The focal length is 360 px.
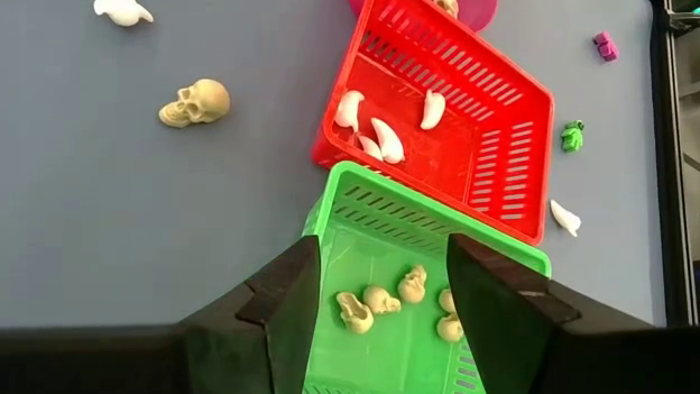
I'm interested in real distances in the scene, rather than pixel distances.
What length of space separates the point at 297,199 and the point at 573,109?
312 millimetres

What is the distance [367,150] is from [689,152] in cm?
45.6

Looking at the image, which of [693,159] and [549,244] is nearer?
[549,244]

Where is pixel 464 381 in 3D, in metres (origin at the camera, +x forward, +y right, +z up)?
(0.235, 0.075, -0.120)

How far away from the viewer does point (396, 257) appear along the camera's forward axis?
0.753ft

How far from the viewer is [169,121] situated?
0.180 meters

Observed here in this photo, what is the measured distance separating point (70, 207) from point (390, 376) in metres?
0.188

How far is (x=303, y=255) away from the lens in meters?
0.088

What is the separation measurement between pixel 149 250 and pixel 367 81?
16.6cm

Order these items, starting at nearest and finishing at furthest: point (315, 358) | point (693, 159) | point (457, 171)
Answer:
point (315, 358), point (457, 171), point (693, 159)

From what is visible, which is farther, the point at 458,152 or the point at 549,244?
the point at 549,244

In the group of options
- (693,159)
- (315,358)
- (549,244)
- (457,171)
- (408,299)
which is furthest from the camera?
(693,159)

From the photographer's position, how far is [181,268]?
0.175 metres

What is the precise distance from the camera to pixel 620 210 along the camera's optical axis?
0.370 m

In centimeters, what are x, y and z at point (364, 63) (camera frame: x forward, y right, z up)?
(24.6, 1.0, 9.0)

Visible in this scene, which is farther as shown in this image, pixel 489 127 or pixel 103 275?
pixel 489 127

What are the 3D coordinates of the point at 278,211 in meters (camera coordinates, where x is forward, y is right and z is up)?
(0.203, -0.040, -0.008)

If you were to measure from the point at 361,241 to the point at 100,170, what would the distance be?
5.50 inches

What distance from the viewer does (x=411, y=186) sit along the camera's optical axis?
7.13 inches

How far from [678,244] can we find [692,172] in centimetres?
10.7

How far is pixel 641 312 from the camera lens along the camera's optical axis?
353 millimetres

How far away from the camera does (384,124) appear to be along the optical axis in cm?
23.6

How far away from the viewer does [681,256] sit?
38.5 centimetres
